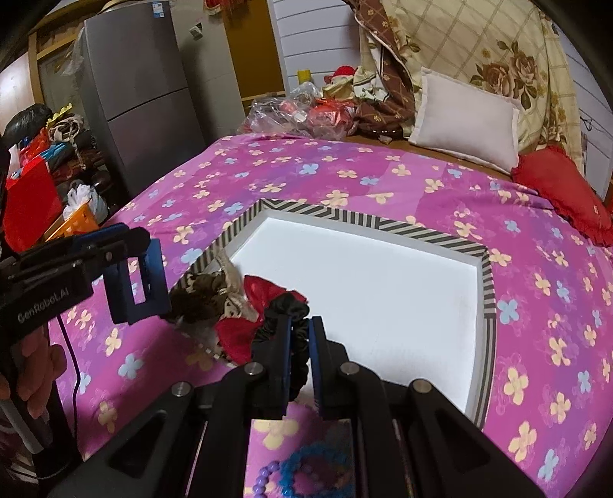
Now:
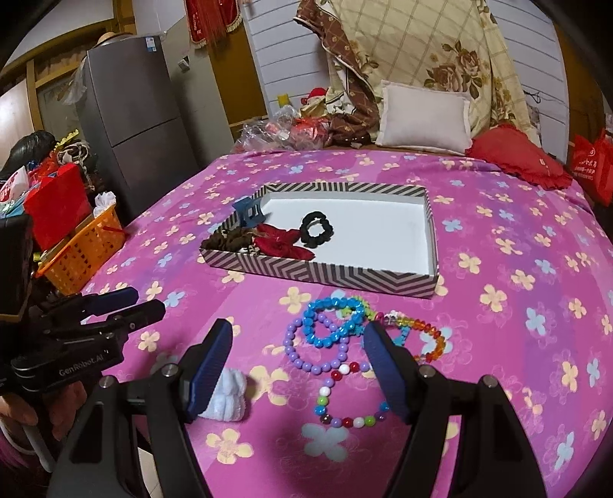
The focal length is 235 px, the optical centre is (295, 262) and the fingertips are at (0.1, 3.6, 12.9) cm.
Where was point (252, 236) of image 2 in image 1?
[226, 301]
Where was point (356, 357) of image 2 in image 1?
out of view
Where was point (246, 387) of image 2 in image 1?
out of view
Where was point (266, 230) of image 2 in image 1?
[247, 289]
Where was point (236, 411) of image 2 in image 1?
out of view
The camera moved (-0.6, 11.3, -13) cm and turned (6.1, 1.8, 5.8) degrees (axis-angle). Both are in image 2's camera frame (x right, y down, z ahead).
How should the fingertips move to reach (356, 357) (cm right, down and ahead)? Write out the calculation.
Match in image 1: out of view, so can't triangulate
Depth by eye ~ 20.3 cm
Right of the camera ~ 5.8 cm
Down from the camera ~ 9.0 cm
Offset = (right, down, depth) - fingertips = (5.8, 9.0, 20.3) - (0.1, 3.6, 12.9) = (5.7, 5.4, 7.4) cm
Between the fingers? no
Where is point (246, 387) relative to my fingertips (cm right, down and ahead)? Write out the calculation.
Match in image 1: out of view, so can't triangulate
Depth by eye ~ 20.0 cm
Right of the camera ~ -4.7 cm
Down from the camera ~ 12.1 cm
Offset = (right, down, depth) - fingertips = (-4.7, 12.1, 20.0) - (0.1, 3.6, 12.9) = (-4.8, 8.5, 7.1) cm
Between the fingers? no
